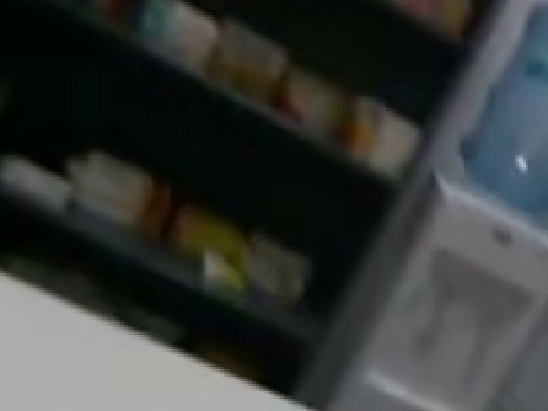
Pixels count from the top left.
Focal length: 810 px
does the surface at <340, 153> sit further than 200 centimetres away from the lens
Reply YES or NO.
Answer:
NO
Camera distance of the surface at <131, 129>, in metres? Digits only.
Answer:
1.959
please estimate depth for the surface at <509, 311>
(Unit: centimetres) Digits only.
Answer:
159.4
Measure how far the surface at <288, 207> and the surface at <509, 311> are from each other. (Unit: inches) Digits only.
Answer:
23.8
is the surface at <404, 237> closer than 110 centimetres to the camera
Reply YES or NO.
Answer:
NO
